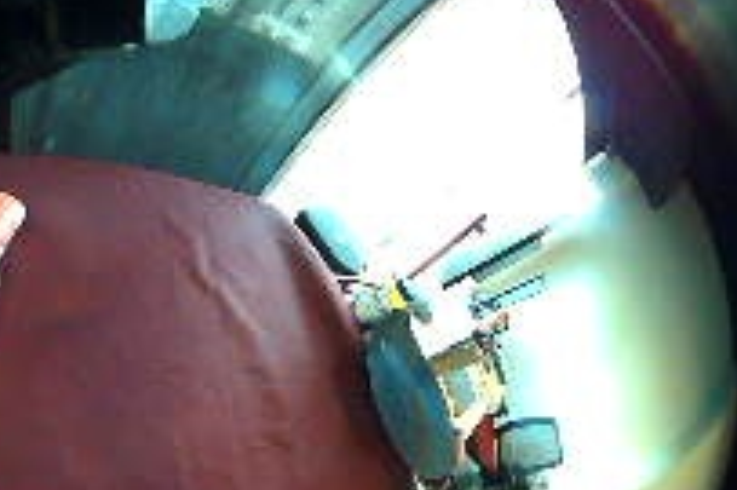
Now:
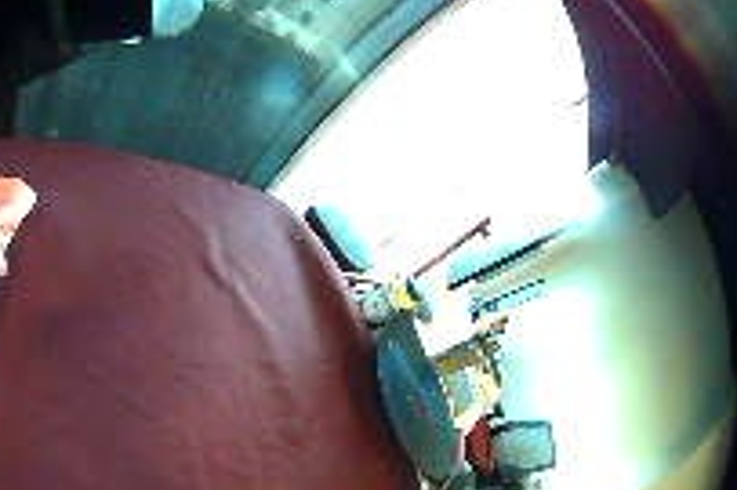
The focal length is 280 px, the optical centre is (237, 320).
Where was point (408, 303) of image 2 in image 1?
[401, 303]
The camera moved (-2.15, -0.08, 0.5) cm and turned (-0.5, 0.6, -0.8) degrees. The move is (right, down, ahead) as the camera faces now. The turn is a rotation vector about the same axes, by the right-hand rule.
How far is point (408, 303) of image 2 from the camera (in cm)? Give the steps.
Same point in image 1: (401, 303)
Lens distortion: too large to triangulate
Depth by eye: about 57.1 cm
